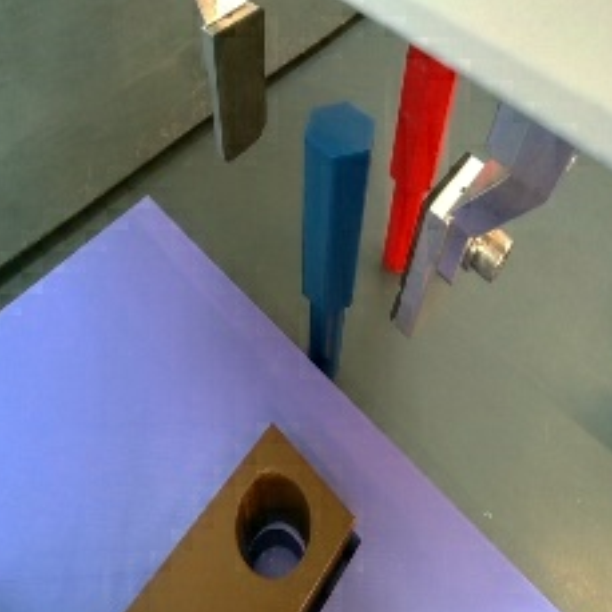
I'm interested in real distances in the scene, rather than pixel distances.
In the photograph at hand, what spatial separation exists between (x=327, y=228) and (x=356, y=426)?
48mm

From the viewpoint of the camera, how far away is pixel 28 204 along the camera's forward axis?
0.23m

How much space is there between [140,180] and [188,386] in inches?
6.69

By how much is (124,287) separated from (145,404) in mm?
40

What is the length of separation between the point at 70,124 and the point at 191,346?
0.17 meters

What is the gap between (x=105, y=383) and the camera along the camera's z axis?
0.13 m

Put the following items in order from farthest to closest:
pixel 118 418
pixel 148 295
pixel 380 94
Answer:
pixel 380 94 > pixel 148 295 > pixel 118 418

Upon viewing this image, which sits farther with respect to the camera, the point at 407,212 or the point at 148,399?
the point at 407,212

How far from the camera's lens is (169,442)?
12.5cm

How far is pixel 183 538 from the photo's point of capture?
10.3 centimetres

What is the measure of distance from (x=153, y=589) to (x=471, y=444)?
0.460 feet

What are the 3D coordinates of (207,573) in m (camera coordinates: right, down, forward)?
(-0.024, 0.048, 0.100)

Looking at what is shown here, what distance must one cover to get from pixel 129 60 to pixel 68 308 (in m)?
0.16

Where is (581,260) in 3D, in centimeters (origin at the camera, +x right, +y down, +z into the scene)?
(15.6, -1.9, 24.1)

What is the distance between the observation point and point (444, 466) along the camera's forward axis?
181 millimetres

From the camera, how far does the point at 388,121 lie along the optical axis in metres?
0.30

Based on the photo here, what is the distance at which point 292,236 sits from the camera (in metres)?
0.24

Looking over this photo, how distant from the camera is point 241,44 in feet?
0.48

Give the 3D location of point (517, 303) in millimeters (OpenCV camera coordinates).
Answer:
(112, -1, 225)

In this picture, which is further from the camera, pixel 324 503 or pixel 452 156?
pixel 452 156

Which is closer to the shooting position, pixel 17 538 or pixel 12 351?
pixel 17 538

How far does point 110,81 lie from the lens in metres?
0.25

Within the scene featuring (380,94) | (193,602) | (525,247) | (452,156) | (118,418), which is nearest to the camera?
(193,602)
